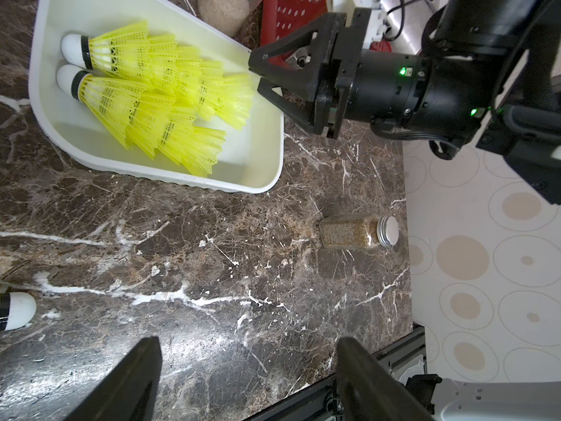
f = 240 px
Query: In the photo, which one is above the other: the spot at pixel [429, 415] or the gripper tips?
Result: the gripper tips
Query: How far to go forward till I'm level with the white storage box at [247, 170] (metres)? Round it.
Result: 0.27 metres
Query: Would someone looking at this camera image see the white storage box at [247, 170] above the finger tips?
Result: yes
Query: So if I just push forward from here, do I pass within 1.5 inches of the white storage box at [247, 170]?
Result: yes
